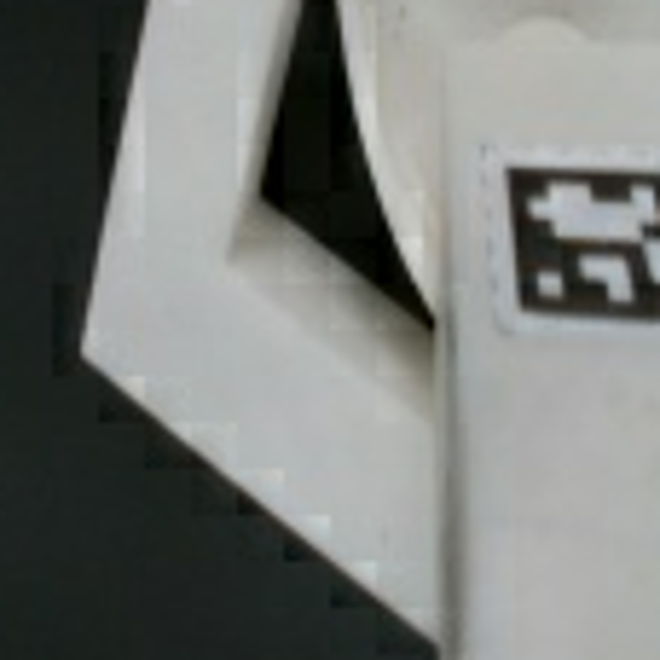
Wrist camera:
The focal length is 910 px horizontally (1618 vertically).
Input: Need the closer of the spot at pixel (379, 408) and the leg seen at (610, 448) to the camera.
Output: the leg seen at (610, 448)
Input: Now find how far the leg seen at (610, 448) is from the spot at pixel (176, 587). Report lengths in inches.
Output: 4.8 in
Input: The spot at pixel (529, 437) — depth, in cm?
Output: 9.3 cm
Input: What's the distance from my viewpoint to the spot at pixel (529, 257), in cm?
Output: 11.1 cm
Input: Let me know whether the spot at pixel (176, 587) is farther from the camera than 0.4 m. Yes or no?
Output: no
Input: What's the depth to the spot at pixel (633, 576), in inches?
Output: 3.4 in
